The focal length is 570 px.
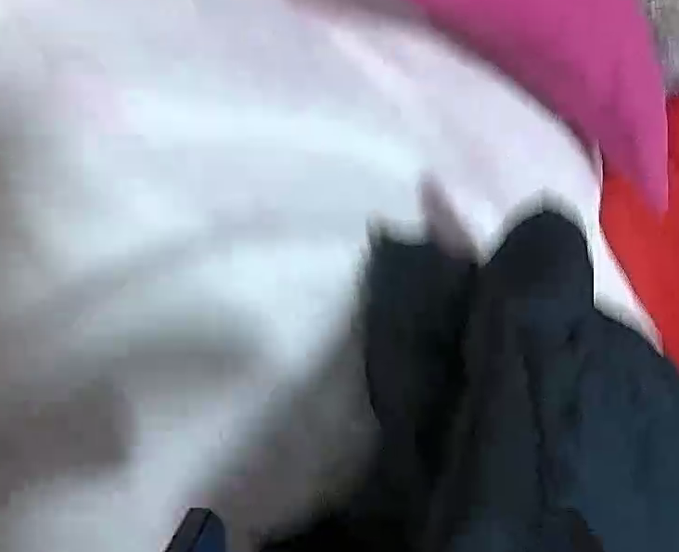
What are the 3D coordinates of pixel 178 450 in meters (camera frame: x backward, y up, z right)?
(-0.172, -0.055, -0.053)

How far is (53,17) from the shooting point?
0.720ft

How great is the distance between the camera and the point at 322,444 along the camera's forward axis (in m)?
0.215

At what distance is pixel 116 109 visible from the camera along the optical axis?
8.63 inches

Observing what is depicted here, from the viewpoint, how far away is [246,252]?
233mm

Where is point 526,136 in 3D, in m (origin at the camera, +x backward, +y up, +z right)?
(-0.500, 0.134, 0.170)

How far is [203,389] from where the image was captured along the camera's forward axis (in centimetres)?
18.9

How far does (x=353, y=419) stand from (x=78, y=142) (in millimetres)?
158

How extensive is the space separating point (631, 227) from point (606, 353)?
536 mm

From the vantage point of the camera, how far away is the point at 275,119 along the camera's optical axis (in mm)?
292

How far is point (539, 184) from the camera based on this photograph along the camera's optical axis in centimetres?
50.8

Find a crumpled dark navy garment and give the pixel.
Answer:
[530,477]

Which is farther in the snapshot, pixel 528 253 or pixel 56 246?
pixel 528 253

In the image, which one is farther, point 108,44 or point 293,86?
point 293,86

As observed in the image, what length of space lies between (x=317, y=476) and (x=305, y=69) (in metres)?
0.251

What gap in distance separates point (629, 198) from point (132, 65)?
715mm

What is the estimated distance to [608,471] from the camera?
0.794ft

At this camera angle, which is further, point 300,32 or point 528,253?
point 300,32
